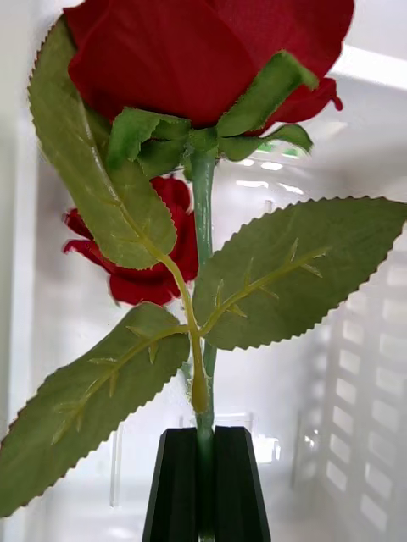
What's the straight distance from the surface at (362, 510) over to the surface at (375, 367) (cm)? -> 10.9 cm.
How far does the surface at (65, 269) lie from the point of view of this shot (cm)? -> 23.9 cm.
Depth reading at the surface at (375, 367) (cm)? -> 24.8 cm.
